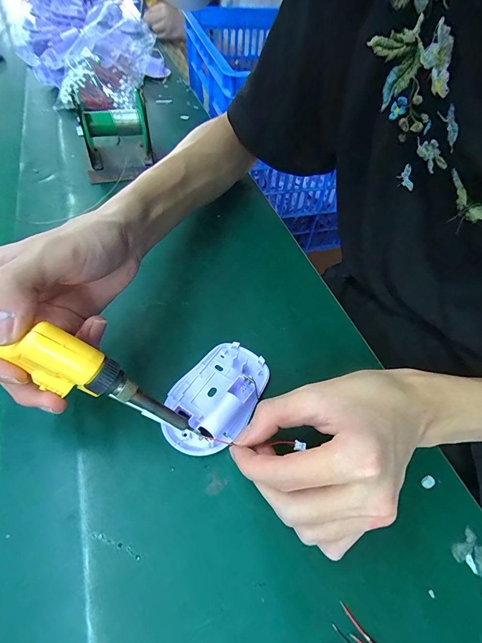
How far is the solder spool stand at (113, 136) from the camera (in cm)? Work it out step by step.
Edge pixels: (78, 99), (92, 183)
Actual size: about 10.9 cm
Size in pixels = sqrt((92 - 78)^2 + (183 - 99)^2) = 85 px
Focal length: about 310 px
Depth = focal length * actual size / size in pixels = 310 * 10.9 / 85 = 39.8 cm
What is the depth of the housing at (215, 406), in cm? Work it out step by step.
Edge pixels: (255, 354), (173, 447)
Actual size: about 9.7 cm
Size in pixels = sqrt((255 - 173)^2 + (447 - 354)^2) = 124 px
Depth = focal length * actual size / size in pixels = 310 * 9.7 / 124 = 24.2 cm
